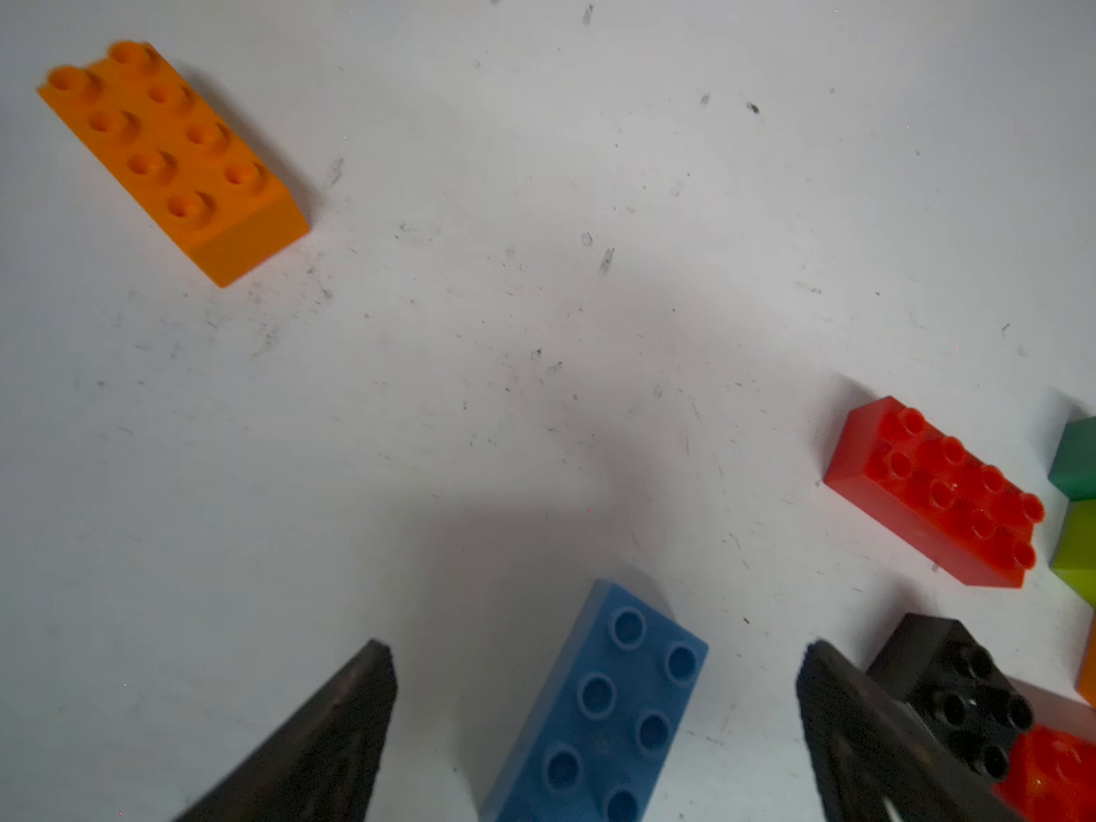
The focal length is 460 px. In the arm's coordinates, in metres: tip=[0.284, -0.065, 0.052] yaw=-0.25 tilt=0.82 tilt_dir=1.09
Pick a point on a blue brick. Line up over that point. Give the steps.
Blue brick: pixel (580, 772)
Going straight down, the gripper lands at: (573, 646)
Error right in the picture ≈ 0.001 m
Error up in the picture ≈ -0.024 m
Picture right, in the arm's axes = (cos(yaw), sin(yaw)) = (cos(-0.25), sin(-0.25)) = (0.969, -0.247)
Picture up, in the arm's axes = (-sin(yaw), cos(yaw)) = (0.247, 0.969)
Move = error right · picture right + error up · picture up = 0.001 · (0.969, -0.247) + (-0.024) · (0.247, 0.969) = (-0.005, -0.024) m
Goal = tip + move = (0.284, -0.065) + (-0.005, -0.024) = (0.279, -0.089) m
Length of the move = √((-0.005)² + (-0.024)²) = 0.025 m
Lined up before the move (within 0.02 m)? 0.025 ≥ 0.02, so no
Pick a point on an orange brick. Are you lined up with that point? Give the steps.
Orange brick: pixel (151, 129)
Going straight down, the gripper lands at: (573, 646)
Error right in the picture ≈ -0.121 m
Error up in the picture ≈ 0.126 m
Picture right, in the arm's axes = (cos(yaw), sin(yaw)) = (cos(-0.25), sin(-0.25)) = (0.969, -0.247)
Picture up, in the arm's axes = (-sin(yaw), cos(yaw)) = (0.247, 0.969)
Move = error right · picture right + error up · picture up = -0.121 · (0.969, -0.247) + 0.126 · (0.247, 0.969) = (-0.086, 0.152) m
Goal = tip + move = (0.284, -0.065) + (-0.086, 0.152) = (0.198, 0.087) m
Length of the move = √((-0.086)² + 0.152²) = 0.175 m
Lined up (within 0.02 m)? 0.175 ≥ 0.02, so no
